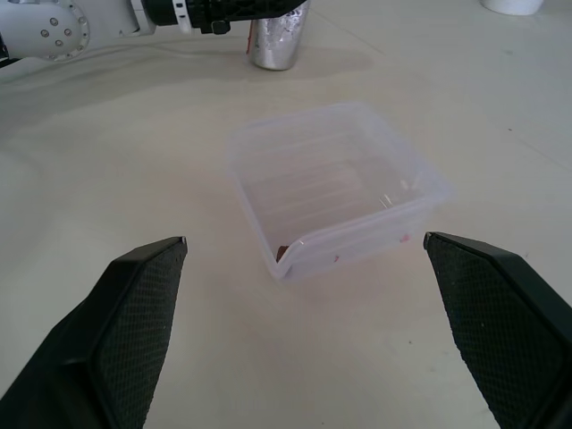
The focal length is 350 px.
In the depth comparison of the surface at (x=322, y=84) and the surface at (x=140, y=325), the closer one is the surface at (x=140, y=325).
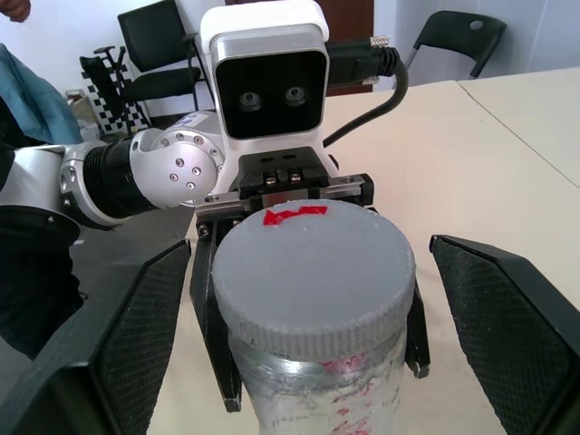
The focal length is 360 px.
In the depth comparison of the surface at (x=485, y=261) and the surface at (x=94, y=209), the closer one is the surface at (x=485, y=261).
